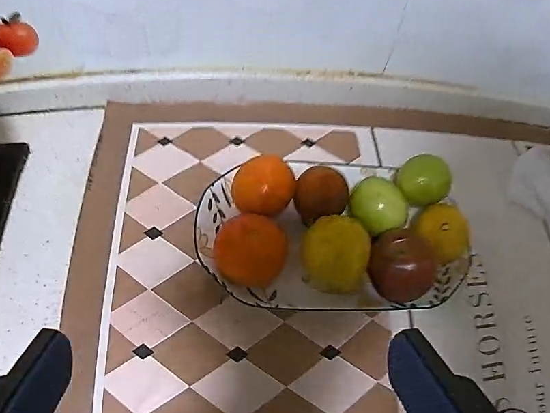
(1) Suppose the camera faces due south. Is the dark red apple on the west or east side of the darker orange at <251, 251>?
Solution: West.
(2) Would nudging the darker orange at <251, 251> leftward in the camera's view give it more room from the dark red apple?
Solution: Yes.
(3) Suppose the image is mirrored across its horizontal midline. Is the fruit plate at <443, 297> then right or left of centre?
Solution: Right.
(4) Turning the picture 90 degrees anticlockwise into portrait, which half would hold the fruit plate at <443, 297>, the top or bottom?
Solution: Top.
